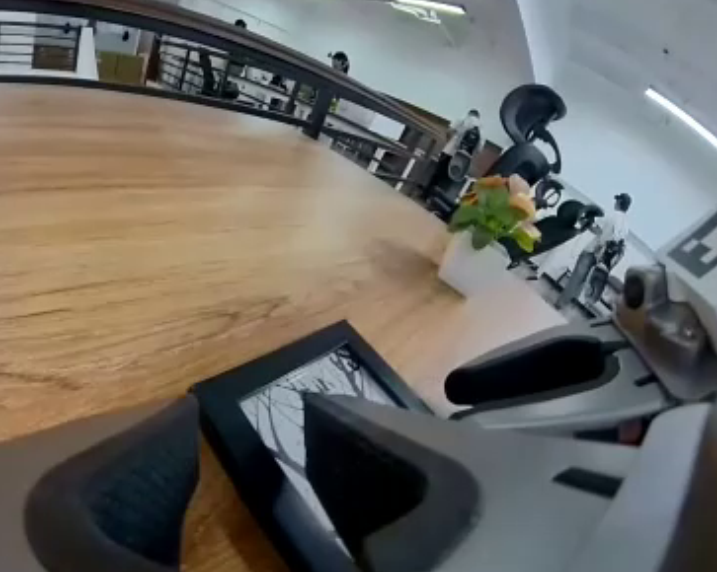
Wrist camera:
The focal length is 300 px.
is pixel (186,245) further away than 40 centimeters from cam no
is the railing seen at (12,28) further away than 68 centimeters from cam yes
is pixel (384,223) further away than 30 centimeters from cam yes
is pixel (382,225) further away than 100 centimeters from cam no
is pixel (445,107) further away than 830 centimeters from cam no
